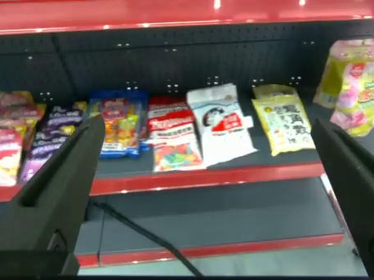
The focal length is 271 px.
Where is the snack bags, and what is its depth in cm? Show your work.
Location: (173, 145)
Edge pixels: (148, 138), (195, 129)
Apparent size = sqrt((195 - 148)^2 + (138 - 129)^2) = 48 px
Actual size: about 12.0 cm
Depth = focal length * actual size / apparent size = 271 * 12.0 / 48 = 67.8 cm
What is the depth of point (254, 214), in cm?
98.2
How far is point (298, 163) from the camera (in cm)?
66.0
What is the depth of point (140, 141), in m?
0.691
